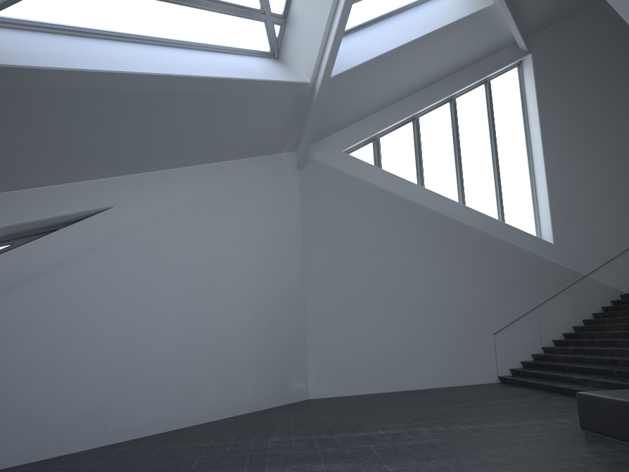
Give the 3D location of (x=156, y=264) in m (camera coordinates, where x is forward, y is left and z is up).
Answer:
(10.68, 2.68, -0.49)

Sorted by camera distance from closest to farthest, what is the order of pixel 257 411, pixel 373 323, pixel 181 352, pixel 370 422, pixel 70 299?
pixel 70 299 → pixel 370 422 → pixel 181 352 → pixel 257 411 → pixel 373 323

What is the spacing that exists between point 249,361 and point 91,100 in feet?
20.3

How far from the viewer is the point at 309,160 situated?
1568 cm

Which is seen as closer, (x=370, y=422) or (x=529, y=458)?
(x=529, y=458)

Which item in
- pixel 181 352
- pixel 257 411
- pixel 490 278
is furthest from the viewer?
pixel 490 278

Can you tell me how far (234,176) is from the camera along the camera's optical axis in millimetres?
13078

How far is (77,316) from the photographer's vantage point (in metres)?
9.13

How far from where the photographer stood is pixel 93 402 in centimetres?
921

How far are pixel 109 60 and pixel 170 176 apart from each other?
2.85m

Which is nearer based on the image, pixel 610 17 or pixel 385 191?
pixel 385 191

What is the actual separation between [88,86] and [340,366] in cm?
905

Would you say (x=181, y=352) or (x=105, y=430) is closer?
(x=105, y=430)

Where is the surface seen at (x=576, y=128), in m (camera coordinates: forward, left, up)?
(18.76, -7.99, 3.28)

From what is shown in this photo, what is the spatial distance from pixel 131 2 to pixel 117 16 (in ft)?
1.04

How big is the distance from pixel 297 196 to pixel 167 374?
6.12 metres

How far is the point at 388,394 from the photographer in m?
14.6

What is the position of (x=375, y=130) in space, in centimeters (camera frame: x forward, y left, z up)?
(1645, -161, 280)

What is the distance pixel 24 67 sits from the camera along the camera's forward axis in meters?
7.60

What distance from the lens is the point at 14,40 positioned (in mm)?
8045

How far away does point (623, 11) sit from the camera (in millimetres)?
11139

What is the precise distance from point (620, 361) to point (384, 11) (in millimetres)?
9705

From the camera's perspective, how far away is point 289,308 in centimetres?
1435
